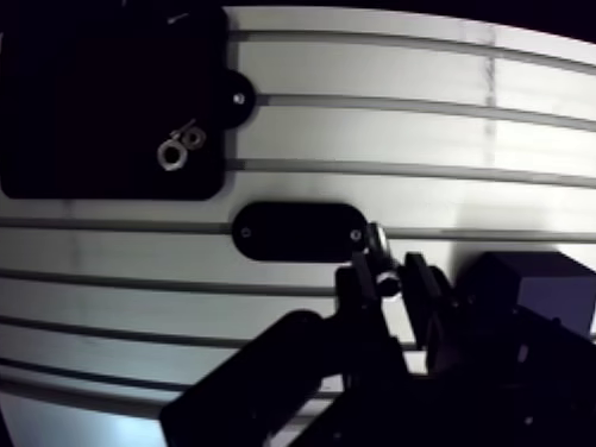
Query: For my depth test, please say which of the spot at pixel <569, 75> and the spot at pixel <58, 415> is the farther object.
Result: the spot at pixel <58, 415>
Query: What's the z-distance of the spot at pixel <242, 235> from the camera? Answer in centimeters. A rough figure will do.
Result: around 34 cm
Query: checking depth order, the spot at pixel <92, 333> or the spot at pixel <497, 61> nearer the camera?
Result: the spot at pixel <497, 61>
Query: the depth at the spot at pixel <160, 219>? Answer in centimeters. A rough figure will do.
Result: around 36 cm
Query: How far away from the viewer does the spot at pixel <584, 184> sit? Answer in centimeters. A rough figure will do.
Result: around 35 cm
